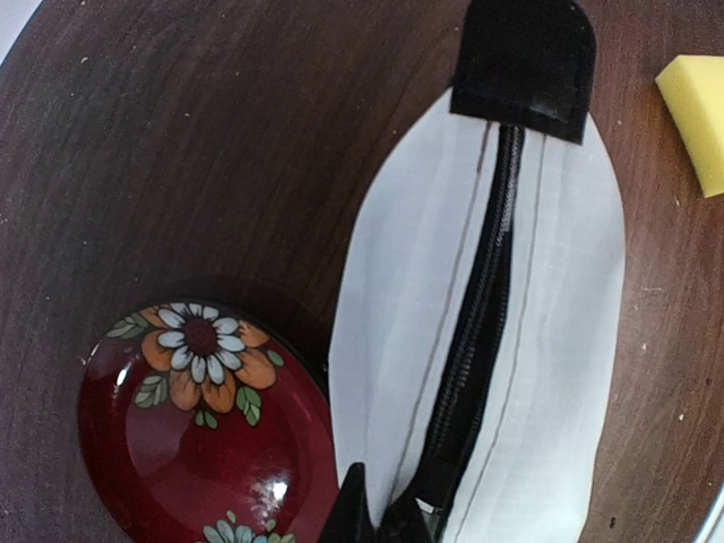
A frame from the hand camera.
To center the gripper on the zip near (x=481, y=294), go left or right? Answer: right
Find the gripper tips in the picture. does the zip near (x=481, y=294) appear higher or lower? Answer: higher
